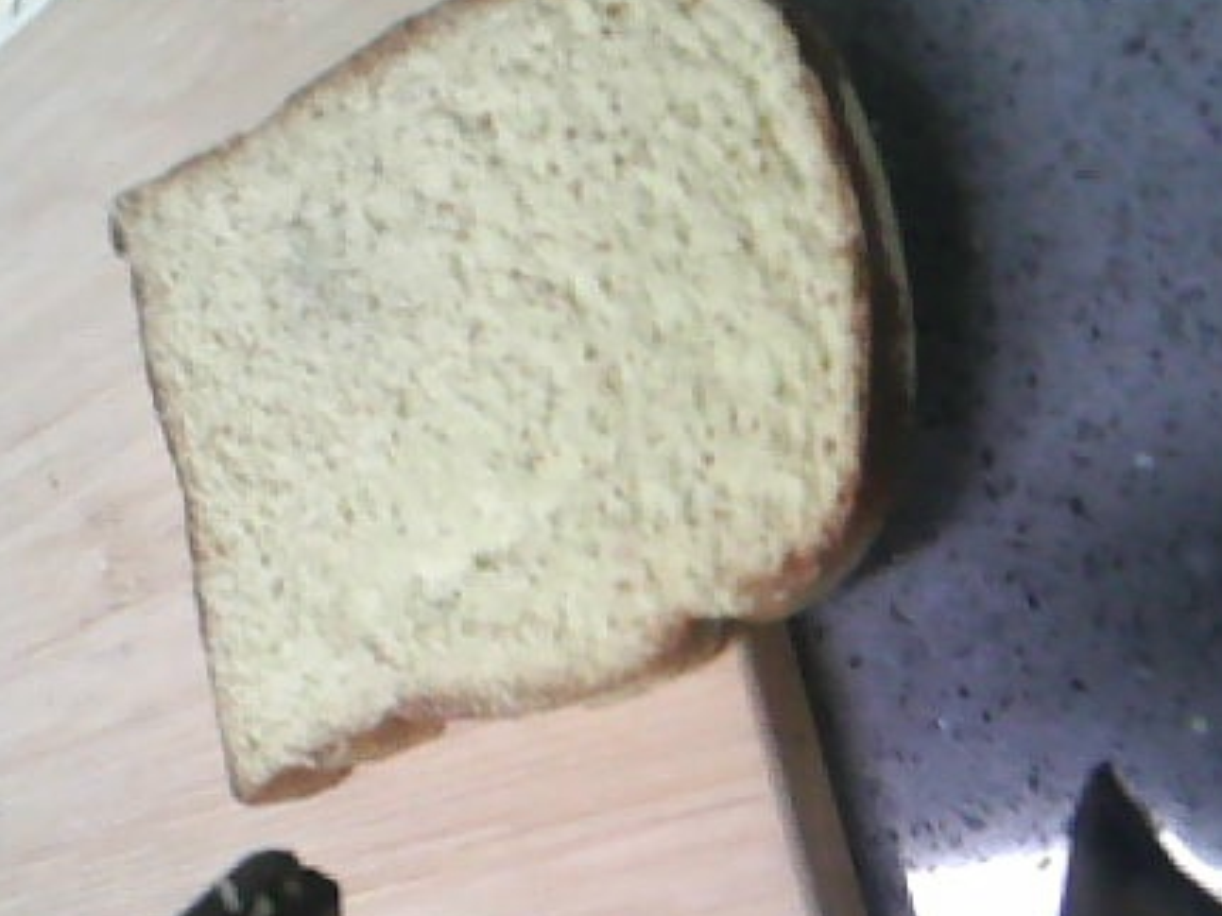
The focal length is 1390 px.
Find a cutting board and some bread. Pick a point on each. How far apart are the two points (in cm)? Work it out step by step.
Cutting board: pixel (602, 897), depth: about 23.0 cm
Bread: pixel (528, 324), depth: about 21.5 cm
Offset in the image plane: about 9.2 cm
Depth offset = 23.0 - 21.5 = 1.5 cm
Total distance = sqrt(offset in the image plane^2 + depth offset^2) = sqrt(9.2^2 + 1.5^2) = 9.3 cm
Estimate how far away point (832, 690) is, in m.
0.23
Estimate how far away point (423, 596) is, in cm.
22.8
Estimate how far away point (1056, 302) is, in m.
0.20
